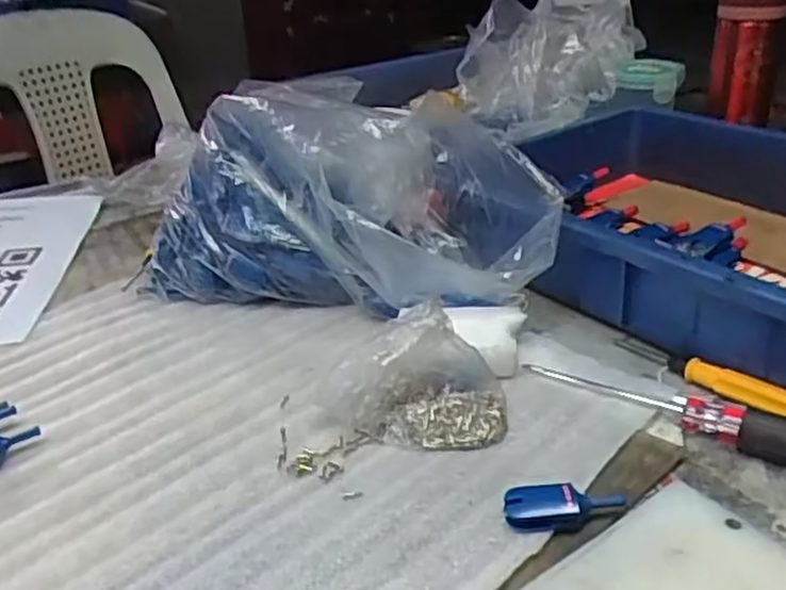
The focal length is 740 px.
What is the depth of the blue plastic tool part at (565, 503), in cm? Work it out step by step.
Endpoints: (503, 506), (626, 506)
Real span ≈ 6.1 cm
Span in the image = 626 - 503 = 123 px
Distance = focal length · real span / span in the image = 740 · 6.1 / 123 = 36.7 cm
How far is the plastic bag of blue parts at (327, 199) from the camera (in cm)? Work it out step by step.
Endpoints: (171, 199), (560, 233)
Real span ≈ 29.5 cm
Span in the image = √((560 - 171)² + (233 - 199)²) = 390 px
Distance = focal length · real span / span in the image = 740 · 29.5 / 390 = 56.0 cm
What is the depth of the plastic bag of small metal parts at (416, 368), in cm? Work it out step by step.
Endpoints: (322, 393), (504, 393)
Real span ≈ 10.3 cm
Span in the image = 504 - 322 = 182 px
Distance = focal length · real span / span in the image = 740 · 10.3 / 182 = 41.9 cm
